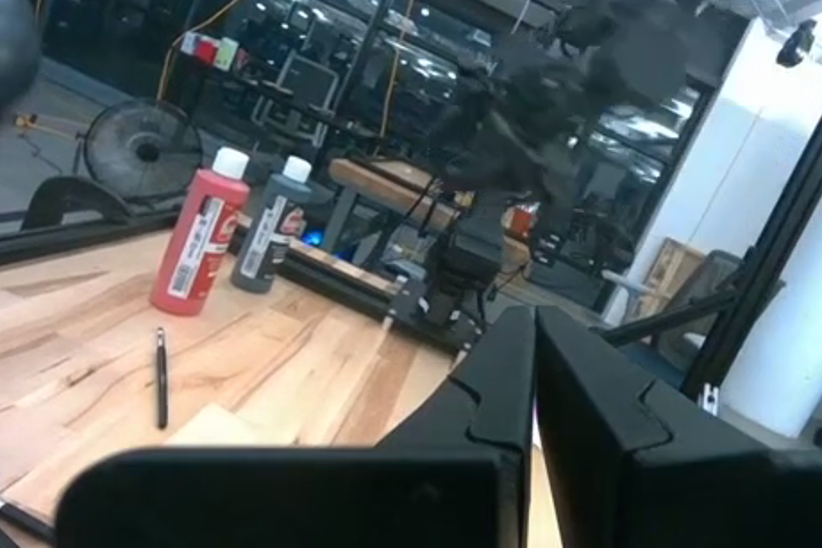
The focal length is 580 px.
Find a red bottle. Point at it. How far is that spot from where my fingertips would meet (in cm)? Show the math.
Where the fingertips would meet: at (543, 333), depth ≈ 11.0 cm
Red bottle: at (218, 191), depth ≈ 53.2 cm
Ahead = object depth - fingertip depth = 53.2 - 11.0 = 42.2 cm
Right of the fingertips ≈ -26.0 cm
Down from the fingertips ≈ -5.7 cm
Straight-line distance = √(ahead² + right² + down²) = √(42.2² + (-26.0)² + (-5.7)²) = 49.9 cm
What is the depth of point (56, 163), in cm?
311.6
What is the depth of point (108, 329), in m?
0.477
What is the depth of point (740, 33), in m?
4.118
